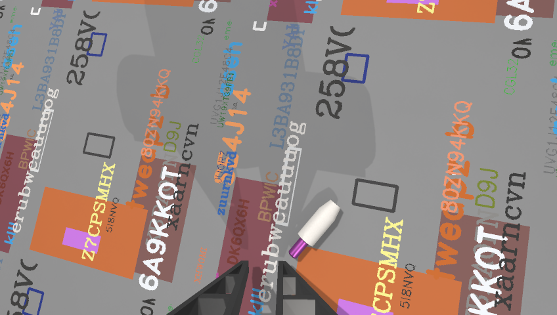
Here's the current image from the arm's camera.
> Compute the depth of the plug @ <315, 228> in camera coordinates. In centimetres, please. Digits only.
14.5
> Taking depth into account, what's the distance between the plug @ <315, 228> and the surface at <425, 35>? In centimetres, please. Digits only.
11.8
> Report the depth value at the surface at <456, 25>. In centimetres, please. Digits only.
15.3
> What's the length of the vector from the surface at <554, 7> to the surface at <456, 25>? In centimetres, please. Digits only.
4.5
